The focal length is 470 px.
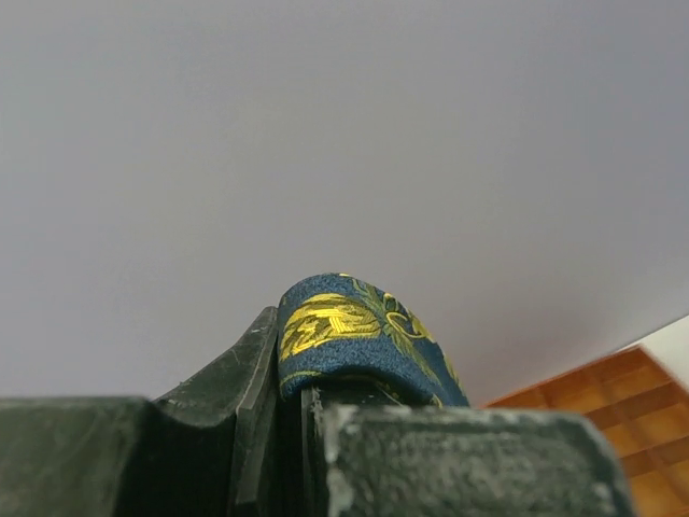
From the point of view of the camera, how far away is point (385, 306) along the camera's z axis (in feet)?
0.359

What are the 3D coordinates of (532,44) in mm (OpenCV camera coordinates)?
(245, -280, 630)

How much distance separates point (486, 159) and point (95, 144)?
0.530m

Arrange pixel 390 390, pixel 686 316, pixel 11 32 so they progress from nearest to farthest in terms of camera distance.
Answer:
1. pixel 390 390
2. pixel 11 32
3. pixel 686 316

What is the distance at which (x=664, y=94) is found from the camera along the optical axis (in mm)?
681

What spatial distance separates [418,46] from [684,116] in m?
0.405

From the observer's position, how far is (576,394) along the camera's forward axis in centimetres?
76.8

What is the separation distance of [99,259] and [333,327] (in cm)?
64.4

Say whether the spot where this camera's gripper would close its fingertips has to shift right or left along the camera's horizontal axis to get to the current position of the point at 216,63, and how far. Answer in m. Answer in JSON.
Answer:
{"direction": "left", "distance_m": 0.143}

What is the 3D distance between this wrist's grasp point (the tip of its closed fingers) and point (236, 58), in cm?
51.6

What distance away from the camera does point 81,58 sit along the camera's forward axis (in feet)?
1.758

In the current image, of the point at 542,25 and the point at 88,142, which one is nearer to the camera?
the point at 88,142

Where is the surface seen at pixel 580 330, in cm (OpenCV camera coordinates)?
(39.6, 12.1, 80.9)

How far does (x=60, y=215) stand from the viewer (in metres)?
0.605

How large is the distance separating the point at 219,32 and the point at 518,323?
0.624m

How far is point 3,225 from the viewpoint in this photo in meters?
0.597

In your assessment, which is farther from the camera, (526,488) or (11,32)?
(11,32)

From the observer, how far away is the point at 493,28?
0.615 meters

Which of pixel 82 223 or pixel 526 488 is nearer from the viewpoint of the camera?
pixel 526 488

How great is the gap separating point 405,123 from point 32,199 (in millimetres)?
511

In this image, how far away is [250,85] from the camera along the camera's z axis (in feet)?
1.927

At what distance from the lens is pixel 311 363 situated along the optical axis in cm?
8.6

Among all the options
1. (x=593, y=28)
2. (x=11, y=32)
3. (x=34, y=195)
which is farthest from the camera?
(x=593, y=28)

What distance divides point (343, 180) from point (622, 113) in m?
0.404

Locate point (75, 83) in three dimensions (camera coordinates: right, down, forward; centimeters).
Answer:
(-32.8, -21.4, 54.5)

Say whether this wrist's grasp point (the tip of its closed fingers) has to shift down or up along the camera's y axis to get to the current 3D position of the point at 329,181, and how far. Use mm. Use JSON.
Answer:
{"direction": "up", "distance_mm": 126}

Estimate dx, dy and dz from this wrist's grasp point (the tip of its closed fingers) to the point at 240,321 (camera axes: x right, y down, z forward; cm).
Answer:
(-14.5, 7.8, 56.0)
